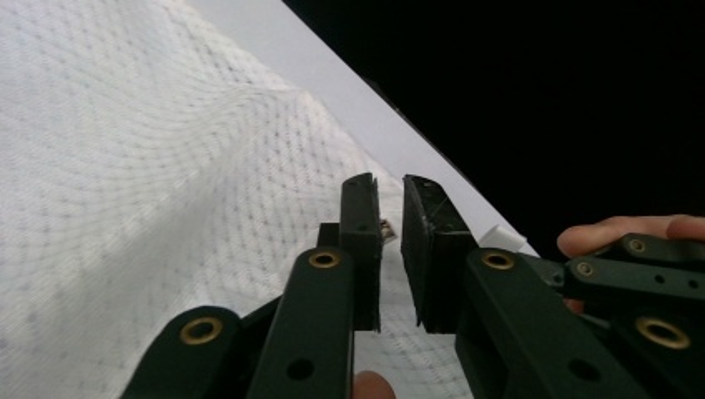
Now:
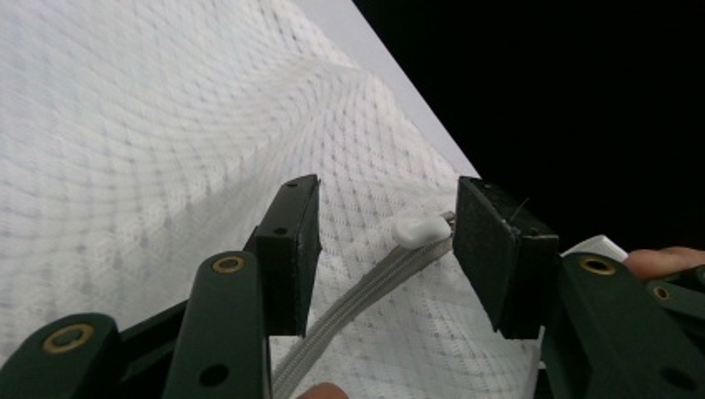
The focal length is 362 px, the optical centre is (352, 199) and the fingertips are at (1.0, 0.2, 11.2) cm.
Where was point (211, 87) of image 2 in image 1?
[147, 132]
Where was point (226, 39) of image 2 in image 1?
[162, 83]
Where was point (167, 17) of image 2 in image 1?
[98, 75]
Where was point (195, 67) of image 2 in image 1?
[130, 117]
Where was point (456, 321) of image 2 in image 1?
[395, 319]
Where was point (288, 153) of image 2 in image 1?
[219, 184]
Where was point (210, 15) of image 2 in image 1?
[143, 64]
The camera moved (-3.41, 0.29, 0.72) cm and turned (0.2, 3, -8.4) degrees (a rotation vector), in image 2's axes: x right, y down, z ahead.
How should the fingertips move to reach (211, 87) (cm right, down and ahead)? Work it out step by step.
Match in image 1: (147, 132)
Lens distortion: small
Without the rotation = (147, 132) rotated by (-0.2, -3, 8.4) degrees = (134, 100)
Parallax in x = 134 − 211 = -77 px
Pixels from centre = 134 − 352 = -218 px
Depth = (focal length × move right − pixels from centre × move ahead) / parallax = (362 × (-3.41) − (-218) × 0.72) / (-77) = (-1234.42 − (-156.96)) / (-77) = -1077.46 / (-77) = 14.0 cm
Right of the camera = (x − centre x) × depth / focal length = (211 − 352) × 14.0 / 362 = -5.5 cm
Down from the camera = (y − centre y) × depth / focal length = (87 − 199) × 14.0 / 362 = -4.3 cm
Offset = (right, down, depth) − fingertips = (-5.5, -4.3, 14.0) − (1.0, 0.2, 11.2) = (-6.5, -4.5, 2.8) cm
If I closed now, would that point be between the fingertips? no
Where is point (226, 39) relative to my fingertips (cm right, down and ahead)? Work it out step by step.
Match in image 1: (162, 83)
Lens distortion: small
Without the rotation = (162, 83) rotated by (-0.2, -3, 8.4) degrees = (157, 53)
Parallax in x = 157 − 226 = -69 px
Pixels from centre = 157 − 352 = -195 px
Depth = (focal length × move right − pixels from centre × move ahead) / parallax = (362 × (-3.41) − (-195) × 0.72) / (-69) = (-1234.42 − (-140.4)) / (-69) = -1094.02 / (-69) = 15.9 cm
Right of the camera = (x − centre x) × depth / focal length = (226 − 352) × 15.9 / 362 = -5.5 cm
Down from the camera = (y − centre y) × depth / focal length = (39 − 199) × 15.9 / 362 = -7.0 cm
Offset = (right, down, depth) − fingertips = (-5.5, -7.0, 15.9) − (1.0, 0.2, 11.2) = (-6.5, -7.2, 4.7) cm
If I closed now, would that point be between the fingertips? no
